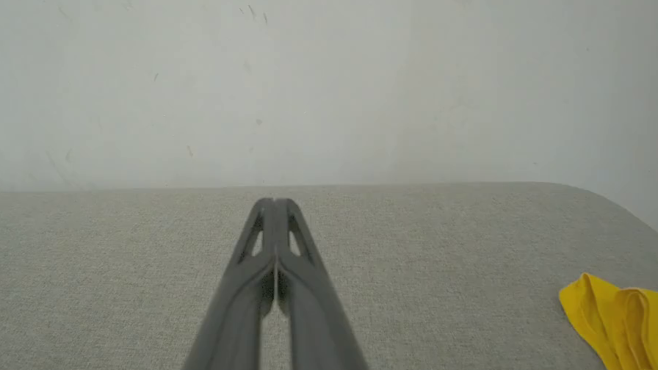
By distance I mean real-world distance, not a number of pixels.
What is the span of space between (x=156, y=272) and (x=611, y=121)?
2.130 ft

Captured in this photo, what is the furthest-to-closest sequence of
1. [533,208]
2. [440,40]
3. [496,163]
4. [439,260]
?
[496,163], [440,40], [533,208], [439,260]

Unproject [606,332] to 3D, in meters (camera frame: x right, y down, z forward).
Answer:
(0.174, 0.093, 0.252)

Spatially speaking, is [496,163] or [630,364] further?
[496,163]

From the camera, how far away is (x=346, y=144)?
23.39 inches

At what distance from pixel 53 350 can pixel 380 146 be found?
1.603 ft

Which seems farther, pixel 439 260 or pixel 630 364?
pixel 439 260

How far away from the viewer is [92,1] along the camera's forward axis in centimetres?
46.0

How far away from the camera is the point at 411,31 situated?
50.2cm

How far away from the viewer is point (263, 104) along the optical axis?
553mm

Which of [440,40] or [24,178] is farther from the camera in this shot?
[24,178]

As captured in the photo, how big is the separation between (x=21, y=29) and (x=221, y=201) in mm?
436

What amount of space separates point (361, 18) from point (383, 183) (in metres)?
0.269

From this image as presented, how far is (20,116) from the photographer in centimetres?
55.4

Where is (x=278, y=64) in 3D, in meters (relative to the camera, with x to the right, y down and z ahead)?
(-0.074, -0.178, 0.520)

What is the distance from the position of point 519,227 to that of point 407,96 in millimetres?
250

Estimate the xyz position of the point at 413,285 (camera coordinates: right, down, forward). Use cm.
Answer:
(6.5, 7.8, 30.2)

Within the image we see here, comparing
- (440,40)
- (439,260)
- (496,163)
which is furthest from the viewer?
(496,163)

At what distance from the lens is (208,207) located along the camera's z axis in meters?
0.402

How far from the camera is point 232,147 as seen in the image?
1.945 ft

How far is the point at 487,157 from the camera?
23.93 inches

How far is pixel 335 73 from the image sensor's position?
530 millimetres

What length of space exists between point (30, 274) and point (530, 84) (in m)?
0.649
